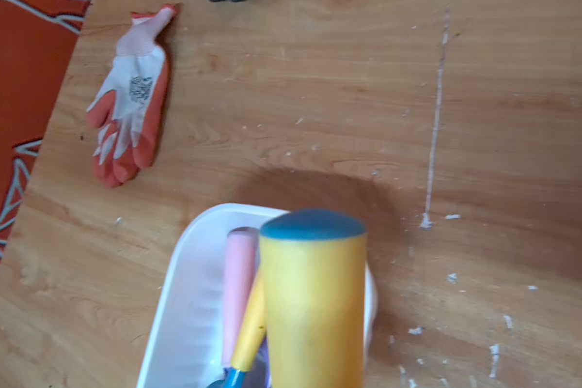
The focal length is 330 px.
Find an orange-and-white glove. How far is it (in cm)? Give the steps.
Location: (122, 113)
Opposite edges: (110, 187), (142, 14)
Span in pixels = √((142 - 110)² + (187 - 14)²) = 176 px
Actual span ≈ 21.2 cm
Depth = focal length × actual span / span in pixels = 330 × 21.2 / 176 = 39.8 cm
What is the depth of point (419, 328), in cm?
24.1
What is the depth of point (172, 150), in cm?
37.3
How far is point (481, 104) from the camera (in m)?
0.253
